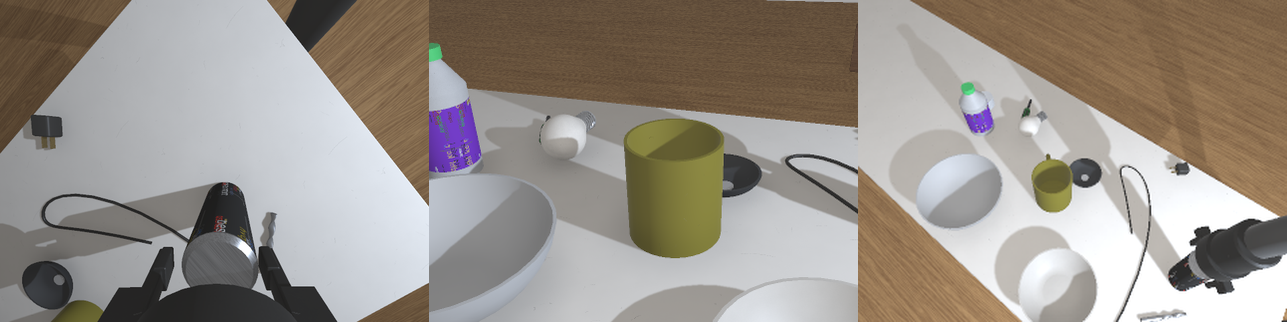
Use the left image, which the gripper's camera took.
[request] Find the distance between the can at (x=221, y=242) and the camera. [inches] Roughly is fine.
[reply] 4 inches from the camera.
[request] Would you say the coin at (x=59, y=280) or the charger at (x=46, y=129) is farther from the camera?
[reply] Probably the coin.
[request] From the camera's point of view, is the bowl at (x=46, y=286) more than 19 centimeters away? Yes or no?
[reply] Yes.
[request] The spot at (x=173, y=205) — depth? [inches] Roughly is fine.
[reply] It's about 10 inches away.
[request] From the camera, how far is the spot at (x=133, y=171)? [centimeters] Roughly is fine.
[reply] The spot at (x=133, y=171) sits about 26 centimeters away.
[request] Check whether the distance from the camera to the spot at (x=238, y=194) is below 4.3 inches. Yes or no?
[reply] No.
